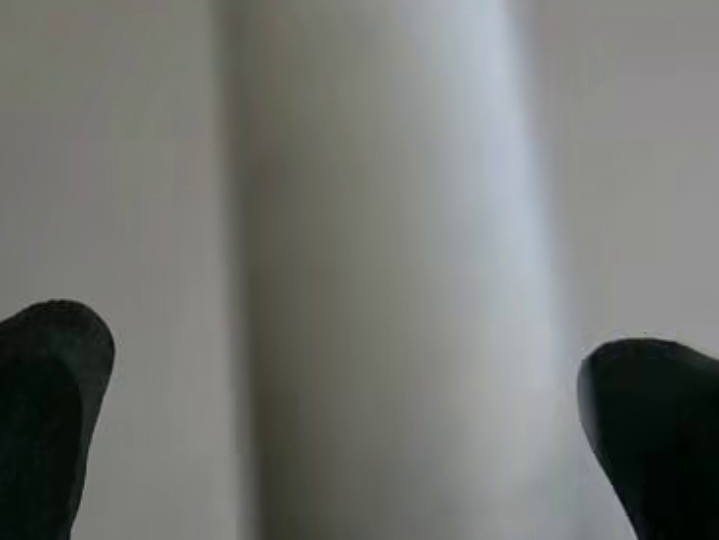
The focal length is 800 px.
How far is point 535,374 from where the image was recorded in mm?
89

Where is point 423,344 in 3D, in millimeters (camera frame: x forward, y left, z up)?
(84, -6, -8)

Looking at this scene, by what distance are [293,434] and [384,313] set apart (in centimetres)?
1.6

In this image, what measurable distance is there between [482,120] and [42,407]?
5.5 cm

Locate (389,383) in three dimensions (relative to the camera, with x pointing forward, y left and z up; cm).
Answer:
(8.2, -0.3, -1.1)

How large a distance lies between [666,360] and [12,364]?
6.8 cm

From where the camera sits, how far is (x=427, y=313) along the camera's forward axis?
0.276 feet

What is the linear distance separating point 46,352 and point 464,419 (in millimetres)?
43

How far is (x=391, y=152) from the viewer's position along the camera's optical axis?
0.086 m

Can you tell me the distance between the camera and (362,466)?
80 millimetres

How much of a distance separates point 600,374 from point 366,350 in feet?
0.095

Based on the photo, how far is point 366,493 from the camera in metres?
0.079

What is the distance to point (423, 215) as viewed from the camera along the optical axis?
0.280ft

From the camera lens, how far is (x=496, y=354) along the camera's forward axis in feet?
0.284

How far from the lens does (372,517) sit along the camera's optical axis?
7.8 centimetres

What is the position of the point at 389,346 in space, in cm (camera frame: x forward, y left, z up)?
(8.3, -0.3, -0.8)

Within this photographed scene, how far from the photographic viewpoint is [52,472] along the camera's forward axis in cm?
7.8
